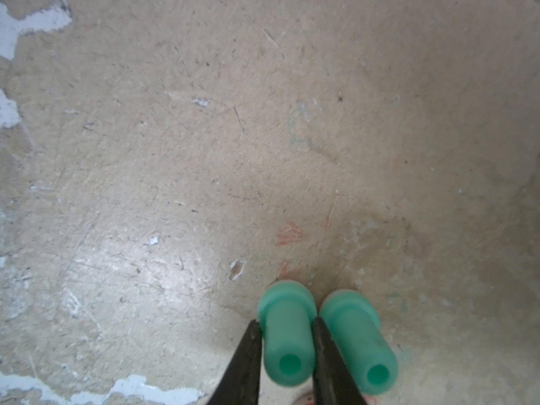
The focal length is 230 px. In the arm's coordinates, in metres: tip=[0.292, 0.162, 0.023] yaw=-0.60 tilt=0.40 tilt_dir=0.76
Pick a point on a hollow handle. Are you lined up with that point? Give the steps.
Hollow handle: at (286, 347)
Where the gripper would land: (286, 331)
Offset right in the picture ≈ -0.001 m
Offset up in the picture ≈ 0.007 m (as if seen from straight overhead; perspective puts the point's pixel below the landing spot)
Picture right, in the arm's axes = (cos(yaw), sin(yaw)) = (cos(-0.60), sin(-0.60)) = (0.825, -0.565)
Picture up, in the arm's axes = (-sin(yaw), cos(yaw)) = (0.565, 0.825)
Move = offset right · picture right + offset up · picture up = -0.001 · (0.825, -0.565) + 0.007 · (0.565, 0.825) = (0.003, 0.006) m
New position = tip + move = (0.292, 0.162) + (0.003, 0.006) = (0.295, 0.168) m
Distance to move = √(0.003² + 0.006²) = 0.007 m
Lined up (within 0.02 m)? 0.007 < 0.02, so yes
